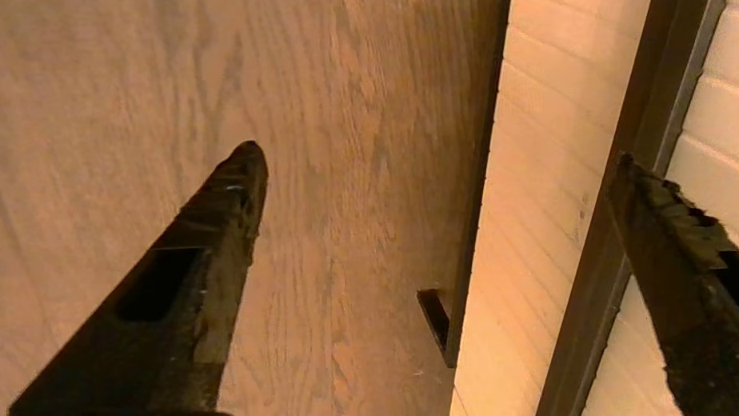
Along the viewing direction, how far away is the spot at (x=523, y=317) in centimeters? The spot at (x=523, y=317) sits about 30.8 centimetres away.
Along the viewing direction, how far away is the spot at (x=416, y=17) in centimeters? The spot at (x=416, y=17) sits about 40.6 centimetres away.
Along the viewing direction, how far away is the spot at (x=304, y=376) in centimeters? The spot at (x=304, y=376) sits about 56.6 centimetres away.
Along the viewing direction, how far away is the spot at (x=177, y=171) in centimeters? The spot at (x=177, y=171) sits about 42.3 centimetres away.
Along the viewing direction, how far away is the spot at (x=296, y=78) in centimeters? The spot at (x=296, y=78) sits about 40.7 centimetres away.
